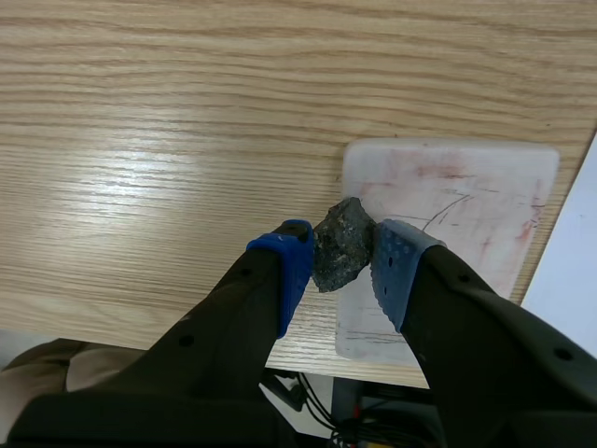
Measured from the camera, the wooden table at <141, 140> is 0.13 metres away.
Measured point to point, the wooden table at <141, 140> and the point at <171, 24> are 0.04 metres apart.
The camera sees the point at <78, 202> at a depth of 0.15 metres.
Taking depth into account, the dark grey mineral at <342, 239> and the white streak plate at <466, 215> are 0.04 metres apart.
In this image, the depth of the white streak plate at <466, 215> is roughly 0.11 metres.
In camera coordinates, the dark grey mineral at <342, 239> has a depth of 0.13 metres.
